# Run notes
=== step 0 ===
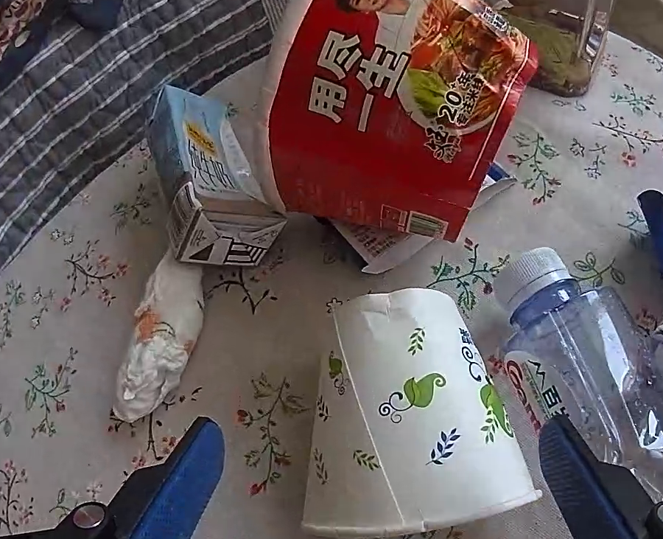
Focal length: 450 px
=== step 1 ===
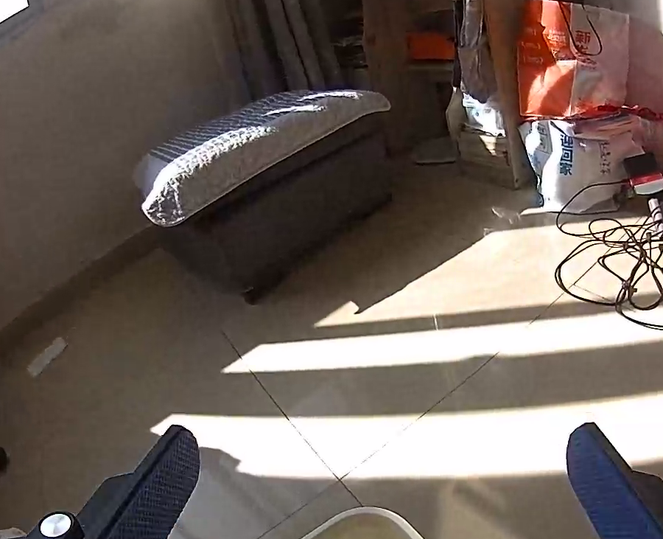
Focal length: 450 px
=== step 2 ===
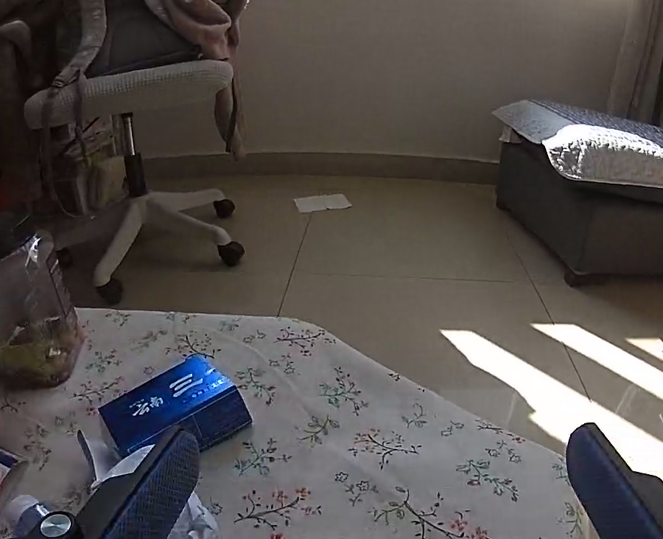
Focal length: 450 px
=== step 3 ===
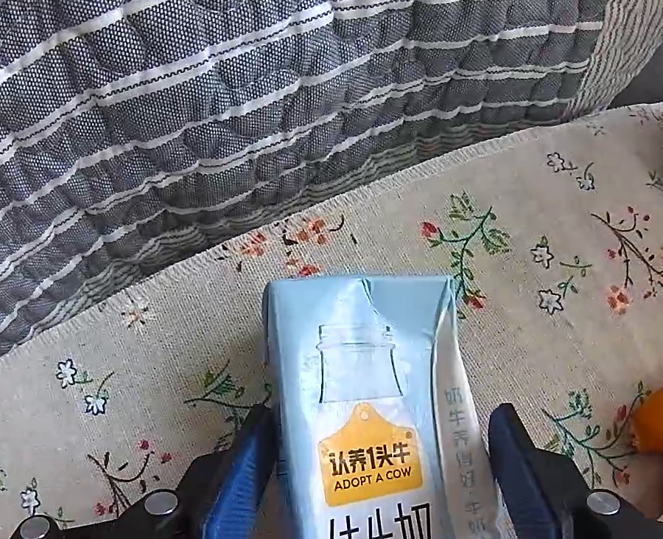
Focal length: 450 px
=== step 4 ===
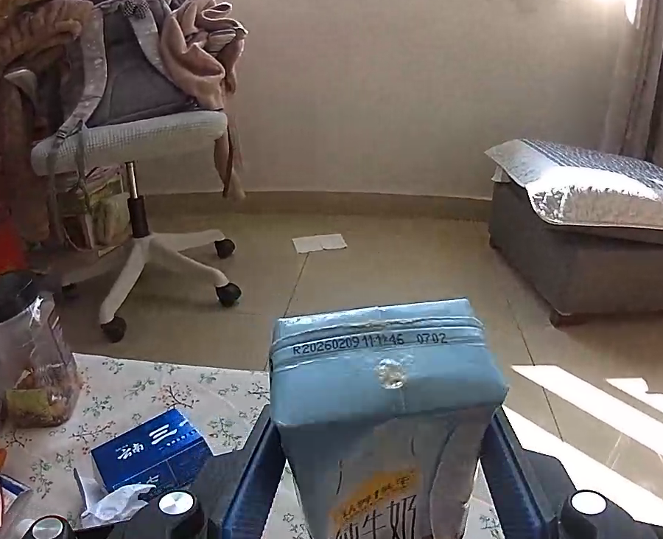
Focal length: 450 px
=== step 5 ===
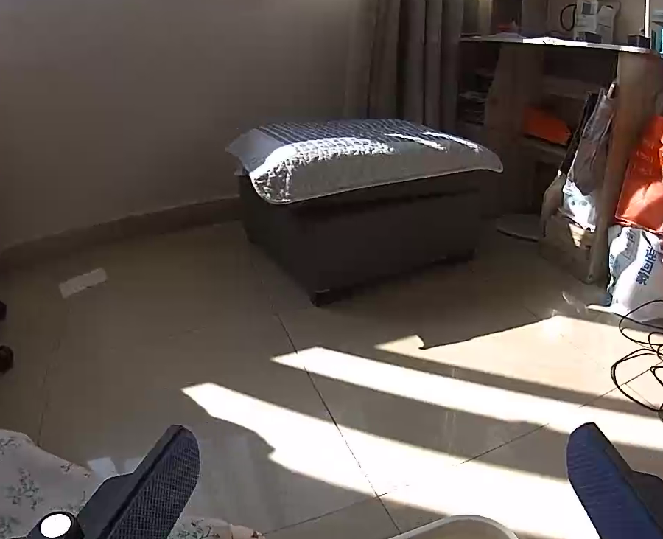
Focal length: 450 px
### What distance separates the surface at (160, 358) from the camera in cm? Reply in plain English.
From the look of it, the surface at (160, 358) is 95 cm from the camera.

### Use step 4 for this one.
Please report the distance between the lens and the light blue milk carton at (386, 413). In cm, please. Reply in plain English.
The range from the camera to the light blue milk carton at (386, 413) is 9 cm.

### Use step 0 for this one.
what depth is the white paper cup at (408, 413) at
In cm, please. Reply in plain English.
Relative to the camera, the white paper cup at (408, 413) sits at a depth of 13 cm.

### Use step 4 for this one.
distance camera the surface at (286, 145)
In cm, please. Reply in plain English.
The camera is separated from the surface at (286, 145) by 171 cm.

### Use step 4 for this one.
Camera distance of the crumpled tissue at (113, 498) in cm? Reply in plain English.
The camera sees the crumpled tissue at (113, 498) at a depth of 29 cm.

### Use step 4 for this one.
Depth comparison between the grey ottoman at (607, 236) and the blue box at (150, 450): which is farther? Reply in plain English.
Out of the grey ottoman at (607, 236) and the blue box at (150, 450), the one further from the camera is the grey ottoman.

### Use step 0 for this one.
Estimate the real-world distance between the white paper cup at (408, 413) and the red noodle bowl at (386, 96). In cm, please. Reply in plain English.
distance from the white paper cup at (408, 413) to the red noodle bowl at (386, 96) is roughly 10 cm

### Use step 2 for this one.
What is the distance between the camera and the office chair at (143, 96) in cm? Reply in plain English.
The distance between the lens and the office chair at (143, 96) is 82 cm.

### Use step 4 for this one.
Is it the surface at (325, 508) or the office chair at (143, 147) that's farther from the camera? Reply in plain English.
Of the two, the surface at (325, 508) and the office chair at (143, 147), the farther is the office chair at (143, 147).

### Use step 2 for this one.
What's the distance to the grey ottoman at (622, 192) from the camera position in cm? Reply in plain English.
The camera sees the grey ottoman at (622, 192) at a depth of 89 cm.

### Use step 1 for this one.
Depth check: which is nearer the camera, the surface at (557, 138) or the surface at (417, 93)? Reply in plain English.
Comparing the surface at (557, 138) with the surface at (417, 93), the nearer to the camera is the surface at (557, 138).

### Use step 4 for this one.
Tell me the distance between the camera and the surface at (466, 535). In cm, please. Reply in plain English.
The estimated depth of the surface at (466, 535) from the camera is 31 cm.

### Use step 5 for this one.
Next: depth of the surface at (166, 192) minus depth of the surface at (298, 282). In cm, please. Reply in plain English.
The range offset of the surface at (166, 192) beyond the surface at (298, 282) is 39 cm.

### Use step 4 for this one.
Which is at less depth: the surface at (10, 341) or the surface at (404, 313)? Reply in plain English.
Looking at the surface at (10, 341) and the surface at (404, 313), what sits nearer the lens is the surface at (404, 313).

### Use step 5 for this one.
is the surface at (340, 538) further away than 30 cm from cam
Yes

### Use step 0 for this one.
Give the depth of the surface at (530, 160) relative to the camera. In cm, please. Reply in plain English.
From the lens, the surface at (530, 160) is about 24 cm away.

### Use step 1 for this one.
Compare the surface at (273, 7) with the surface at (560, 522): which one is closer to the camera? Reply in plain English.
Comparing the surface at (273, 7) and the surface at (560, 522), the smaller distance from the camera belongs to the surface at (560, 522).

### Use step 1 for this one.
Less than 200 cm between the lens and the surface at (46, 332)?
Yes

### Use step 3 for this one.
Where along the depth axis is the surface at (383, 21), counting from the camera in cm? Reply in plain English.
The range from the camera to the surface at (383, 21) is 12 cm.

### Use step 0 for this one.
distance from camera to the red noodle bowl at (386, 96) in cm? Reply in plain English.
The estimated depth of the red noodle bowl at (386, 96) from the camera is 14 cm.

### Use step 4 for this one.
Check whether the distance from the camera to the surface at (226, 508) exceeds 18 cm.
No

